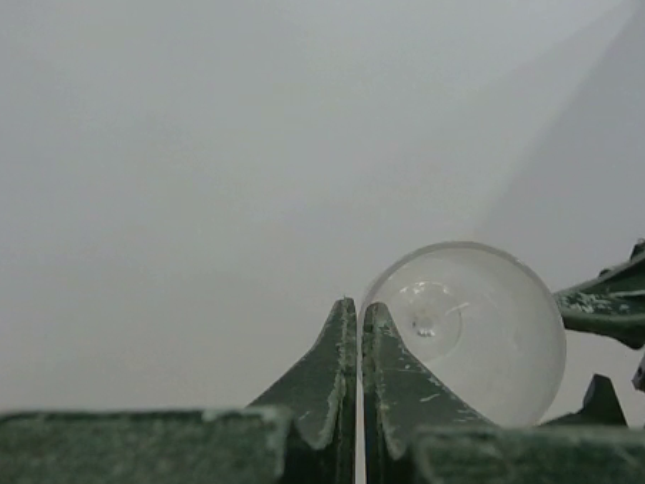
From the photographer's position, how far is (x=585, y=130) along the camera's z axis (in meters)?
0.84

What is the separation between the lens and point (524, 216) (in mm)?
789

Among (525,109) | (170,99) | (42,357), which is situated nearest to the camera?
(42,357)

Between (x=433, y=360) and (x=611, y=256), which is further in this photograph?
(x=611, y=256)

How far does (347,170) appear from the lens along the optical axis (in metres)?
0.70

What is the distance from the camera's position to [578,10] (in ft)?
2.78

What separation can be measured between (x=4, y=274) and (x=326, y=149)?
0.37 m

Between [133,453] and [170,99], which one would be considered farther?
[170,99]

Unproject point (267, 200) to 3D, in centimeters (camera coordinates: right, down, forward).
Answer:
(-6.4, -4.9, 66.4)

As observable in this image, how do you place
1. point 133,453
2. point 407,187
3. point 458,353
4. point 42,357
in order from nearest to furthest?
1. point 133,453
2. point 458,353
3. point 42,357
4. point 407,187

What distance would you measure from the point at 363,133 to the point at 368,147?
1.9 cm

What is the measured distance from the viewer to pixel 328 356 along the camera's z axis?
10.4 cm

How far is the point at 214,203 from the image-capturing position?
2.114ft

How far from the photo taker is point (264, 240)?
662 millimetres

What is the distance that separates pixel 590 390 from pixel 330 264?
1.338ft

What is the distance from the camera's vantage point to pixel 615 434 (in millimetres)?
32

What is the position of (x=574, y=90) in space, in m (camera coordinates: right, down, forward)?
(0.389, -0.234, 0.834)

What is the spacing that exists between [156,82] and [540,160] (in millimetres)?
537

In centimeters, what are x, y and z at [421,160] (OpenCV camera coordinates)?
(13.3, -10.8, 73.6)

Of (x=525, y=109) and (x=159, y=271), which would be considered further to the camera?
(x=525, y=109)

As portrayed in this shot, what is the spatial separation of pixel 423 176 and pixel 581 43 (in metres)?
0.37

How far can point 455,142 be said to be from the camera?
0.76 metres

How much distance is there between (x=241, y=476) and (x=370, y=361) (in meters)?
0.07
